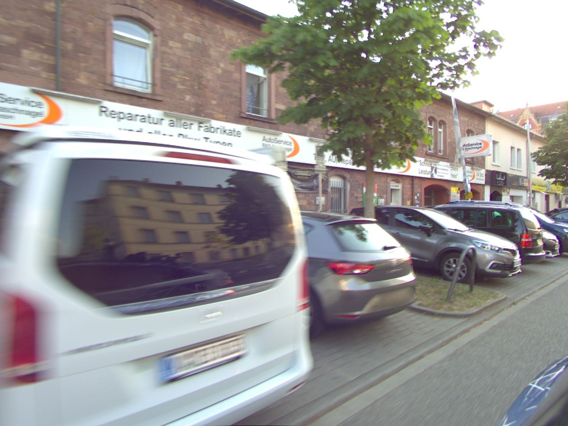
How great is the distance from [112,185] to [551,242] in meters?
12.7

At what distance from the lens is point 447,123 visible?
869 inches

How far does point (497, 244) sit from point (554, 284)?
153 cm

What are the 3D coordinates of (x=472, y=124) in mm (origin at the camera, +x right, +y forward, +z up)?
(12283, 24077, 5591)

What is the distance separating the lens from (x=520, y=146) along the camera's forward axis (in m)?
30.2

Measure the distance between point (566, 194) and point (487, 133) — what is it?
22824mm

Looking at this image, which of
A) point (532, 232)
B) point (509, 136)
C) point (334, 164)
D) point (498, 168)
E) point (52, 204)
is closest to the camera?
point (52, 204)

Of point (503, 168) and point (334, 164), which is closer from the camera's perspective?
point (334, 164)

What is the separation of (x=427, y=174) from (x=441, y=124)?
4.23 metres

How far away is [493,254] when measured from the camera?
725cm

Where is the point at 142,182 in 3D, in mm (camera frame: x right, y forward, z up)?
(-679, 1640, 141)

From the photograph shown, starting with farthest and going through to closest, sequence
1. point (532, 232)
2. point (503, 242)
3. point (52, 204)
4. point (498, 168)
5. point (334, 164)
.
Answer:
point (498, 168)
point (334, 164)
point (532, 232)
point (503, 242)
point (52, 204)

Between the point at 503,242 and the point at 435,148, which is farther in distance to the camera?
the point at 435,148

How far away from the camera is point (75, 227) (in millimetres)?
1396

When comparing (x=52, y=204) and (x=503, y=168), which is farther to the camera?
(x=503, y=168)

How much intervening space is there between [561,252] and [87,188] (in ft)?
44.2

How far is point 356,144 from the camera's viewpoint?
719 centimetres

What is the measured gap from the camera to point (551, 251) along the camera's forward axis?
1095cm

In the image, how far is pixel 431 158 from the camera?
20.2 metres

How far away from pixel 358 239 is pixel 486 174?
79.6 ft

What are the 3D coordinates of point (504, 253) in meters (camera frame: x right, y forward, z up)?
(4.29, 7.27, -0.76)

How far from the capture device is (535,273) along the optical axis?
8976 mm

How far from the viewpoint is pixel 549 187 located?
34.7 meters
